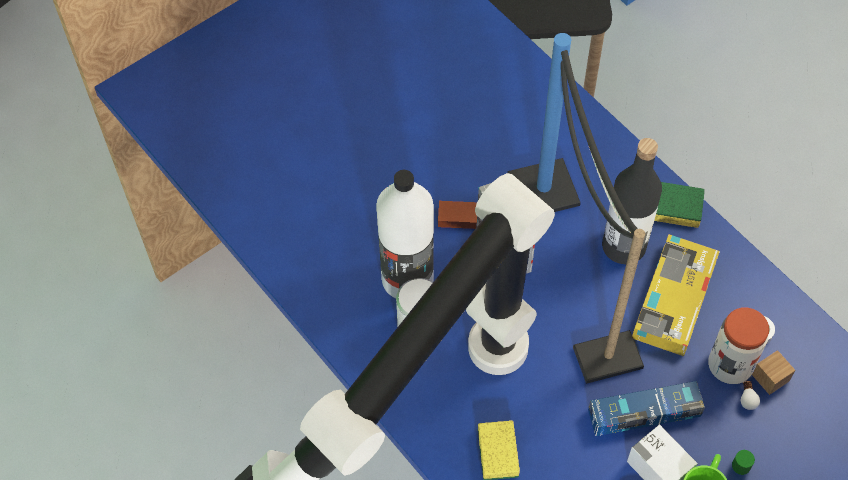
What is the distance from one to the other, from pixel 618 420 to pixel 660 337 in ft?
0.541

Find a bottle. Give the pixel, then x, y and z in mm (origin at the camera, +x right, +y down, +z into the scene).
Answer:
(636, 201), at (335, -61, 2135)

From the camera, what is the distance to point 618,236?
7.328 feet

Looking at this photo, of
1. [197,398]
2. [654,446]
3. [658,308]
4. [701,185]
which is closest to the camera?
[654,446]

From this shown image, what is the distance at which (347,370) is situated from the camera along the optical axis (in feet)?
7.235

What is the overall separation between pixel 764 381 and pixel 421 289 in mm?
569

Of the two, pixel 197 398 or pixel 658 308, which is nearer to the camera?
pixel 658 308

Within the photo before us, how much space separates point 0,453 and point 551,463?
1384 mm

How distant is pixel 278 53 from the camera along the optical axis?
253.4 centimetres

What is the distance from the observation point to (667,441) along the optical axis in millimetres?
2072

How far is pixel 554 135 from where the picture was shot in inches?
86.97

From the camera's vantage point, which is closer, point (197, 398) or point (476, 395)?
point (476, 395)

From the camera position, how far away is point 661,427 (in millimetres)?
2084

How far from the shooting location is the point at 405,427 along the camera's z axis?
215.4 centimetres

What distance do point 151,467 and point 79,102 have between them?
1007 millimetres

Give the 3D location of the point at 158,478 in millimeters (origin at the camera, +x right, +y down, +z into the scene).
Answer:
(-569, 511, 2900)

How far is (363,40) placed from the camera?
2548 mm

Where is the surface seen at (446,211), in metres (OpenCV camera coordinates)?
(0.039, -0.049, 2.332)
